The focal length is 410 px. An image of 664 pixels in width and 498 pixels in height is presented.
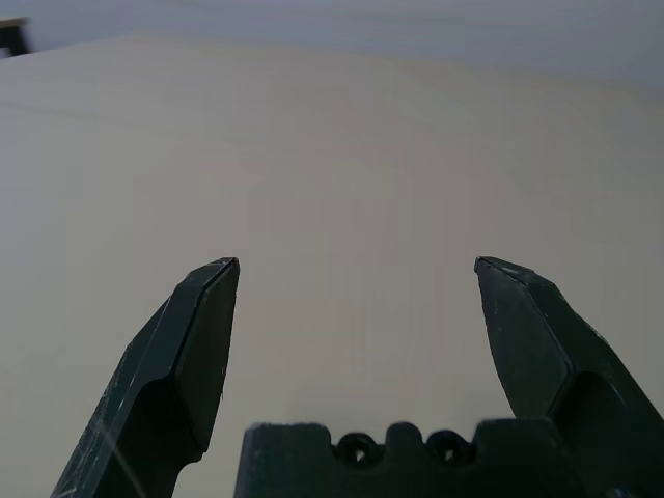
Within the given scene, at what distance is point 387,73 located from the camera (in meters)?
0.775

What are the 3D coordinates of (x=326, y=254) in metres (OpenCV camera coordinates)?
(0.001, 0.004, 0.302)

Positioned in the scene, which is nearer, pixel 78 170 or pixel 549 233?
pixel 549 233

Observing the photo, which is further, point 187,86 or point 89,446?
point 187,86

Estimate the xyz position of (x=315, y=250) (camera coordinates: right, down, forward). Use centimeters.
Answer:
(-0.7, 0.1, 30.6)

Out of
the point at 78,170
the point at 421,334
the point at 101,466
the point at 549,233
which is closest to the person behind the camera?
the point at 101,466

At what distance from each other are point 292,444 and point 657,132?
698mm

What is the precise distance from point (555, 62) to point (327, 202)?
62.5cm

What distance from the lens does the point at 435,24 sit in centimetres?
75.6

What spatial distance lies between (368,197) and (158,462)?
323mm

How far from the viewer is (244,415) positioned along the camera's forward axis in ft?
0.639

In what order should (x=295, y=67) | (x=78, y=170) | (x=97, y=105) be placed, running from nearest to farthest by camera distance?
1. (x=78, y=170)
2. (x=97, y=105)
3. (x=295, y=67)

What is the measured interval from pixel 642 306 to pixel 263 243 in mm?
262

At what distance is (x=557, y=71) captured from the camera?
0.737 metres

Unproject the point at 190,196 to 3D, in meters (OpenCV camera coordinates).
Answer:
(-0.123, -0.048, 0.372)

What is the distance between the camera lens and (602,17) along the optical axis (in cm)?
68.2

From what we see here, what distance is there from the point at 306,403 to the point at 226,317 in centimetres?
10.8

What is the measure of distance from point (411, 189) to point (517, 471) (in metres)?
0.355

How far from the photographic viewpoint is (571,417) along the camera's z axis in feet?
0.269

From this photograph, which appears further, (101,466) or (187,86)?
(187,86)

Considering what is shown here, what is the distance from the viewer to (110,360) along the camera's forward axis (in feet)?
0.722

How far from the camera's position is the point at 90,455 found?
62 mm

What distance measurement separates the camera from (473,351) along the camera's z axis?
0.230m
